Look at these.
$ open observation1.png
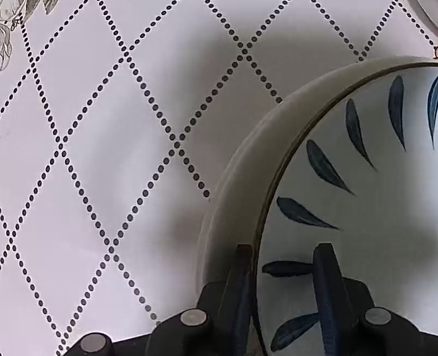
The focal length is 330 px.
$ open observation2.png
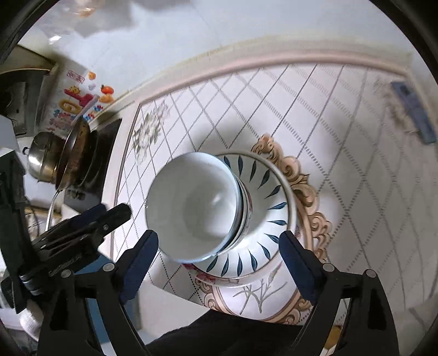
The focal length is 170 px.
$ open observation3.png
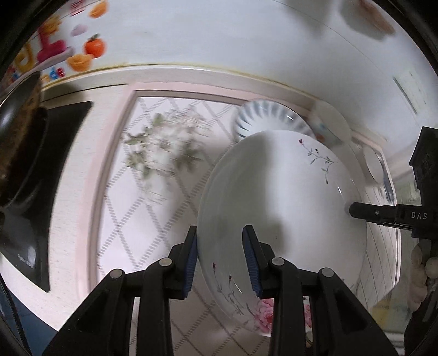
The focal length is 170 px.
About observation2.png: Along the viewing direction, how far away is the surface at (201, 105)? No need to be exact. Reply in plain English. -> Estimated at 36 cm.
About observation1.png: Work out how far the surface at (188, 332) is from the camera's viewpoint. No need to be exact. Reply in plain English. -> The surface at (188, 332) sits about 8 cm away.
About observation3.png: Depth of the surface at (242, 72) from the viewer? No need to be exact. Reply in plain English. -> I'd estimate 30 cm.
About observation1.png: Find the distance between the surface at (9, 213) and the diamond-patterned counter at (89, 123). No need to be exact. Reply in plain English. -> Roughly 7 cm in a straight line.
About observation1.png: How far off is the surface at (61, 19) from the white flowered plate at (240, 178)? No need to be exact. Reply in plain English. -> Roughly 16 cm in a straight line.
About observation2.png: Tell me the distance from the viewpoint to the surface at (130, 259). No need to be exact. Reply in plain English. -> Roughly 7 cm.
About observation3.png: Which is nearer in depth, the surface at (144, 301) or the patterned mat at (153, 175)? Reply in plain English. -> Going with the surface at (144, 301).
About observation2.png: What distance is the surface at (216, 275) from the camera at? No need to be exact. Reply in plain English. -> 22 cm or so.
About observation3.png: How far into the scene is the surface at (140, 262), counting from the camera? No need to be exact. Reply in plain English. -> It's roughly 19 cm from the lens.
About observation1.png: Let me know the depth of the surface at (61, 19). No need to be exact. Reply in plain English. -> Maybe 18 cm.
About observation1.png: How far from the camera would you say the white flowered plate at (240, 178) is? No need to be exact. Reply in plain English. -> I'd say 12 cm.
